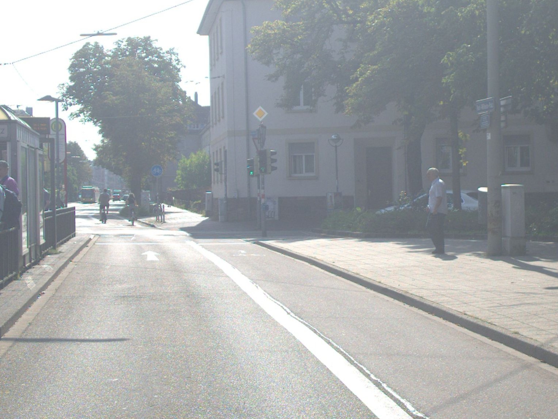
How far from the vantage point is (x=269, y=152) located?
171 feet

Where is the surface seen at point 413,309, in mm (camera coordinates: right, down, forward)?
(1729, 1272, 16083)

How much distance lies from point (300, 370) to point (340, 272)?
1242cm

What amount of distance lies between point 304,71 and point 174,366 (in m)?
39.1

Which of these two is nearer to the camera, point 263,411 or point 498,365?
point 263,411

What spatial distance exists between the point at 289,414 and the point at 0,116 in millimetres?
12963

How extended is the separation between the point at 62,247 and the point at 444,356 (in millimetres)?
17918

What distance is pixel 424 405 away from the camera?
8902 millimetres

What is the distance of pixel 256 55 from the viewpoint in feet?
187

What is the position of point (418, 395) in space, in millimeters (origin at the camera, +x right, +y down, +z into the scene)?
(1067, 1412, 9556)

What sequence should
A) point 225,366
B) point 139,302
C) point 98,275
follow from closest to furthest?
1. point 225,366
2. point 139,302
3. point 98,275

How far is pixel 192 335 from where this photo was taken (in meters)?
13.1

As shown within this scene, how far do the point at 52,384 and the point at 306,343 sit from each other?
327 cm

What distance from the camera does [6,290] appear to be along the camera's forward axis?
1754cm

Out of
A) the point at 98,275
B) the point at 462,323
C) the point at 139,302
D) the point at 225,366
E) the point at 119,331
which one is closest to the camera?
the point at 225,366

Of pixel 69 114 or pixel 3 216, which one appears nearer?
pixel 3 216

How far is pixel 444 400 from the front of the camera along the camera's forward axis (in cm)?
929

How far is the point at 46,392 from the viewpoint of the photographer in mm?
9569

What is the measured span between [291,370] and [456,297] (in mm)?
6098

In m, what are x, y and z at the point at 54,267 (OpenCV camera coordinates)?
(-4.10, 1.05, 22.99)

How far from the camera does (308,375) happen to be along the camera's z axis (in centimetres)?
1041

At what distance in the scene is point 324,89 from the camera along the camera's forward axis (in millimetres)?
50880

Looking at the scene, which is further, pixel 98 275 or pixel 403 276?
pixel 98 275
